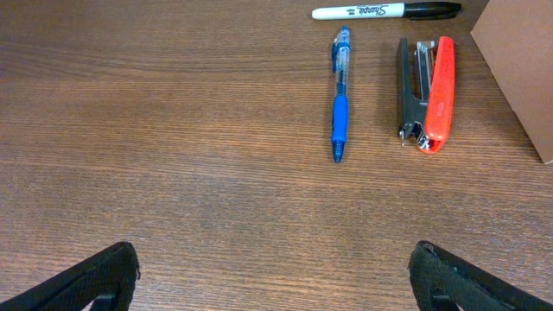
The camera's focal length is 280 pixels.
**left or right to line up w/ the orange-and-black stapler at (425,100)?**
Pretty sure it's right.

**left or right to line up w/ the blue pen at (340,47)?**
Pretty sure it's right.

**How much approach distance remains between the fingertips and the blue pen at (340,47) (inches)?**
Approximately 7.8 inches.

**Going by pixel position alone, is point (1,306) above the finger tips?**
No.

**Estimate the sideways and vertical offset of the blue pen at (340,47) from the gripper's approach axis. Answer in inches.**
The gripper should go 2.3 inches right and 2.0 inches up.

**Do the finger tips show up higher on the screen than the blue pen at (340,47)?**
No.

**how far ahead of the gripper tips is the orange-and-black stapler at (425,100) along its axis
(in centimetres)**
Around 12.8 centimetres forward.

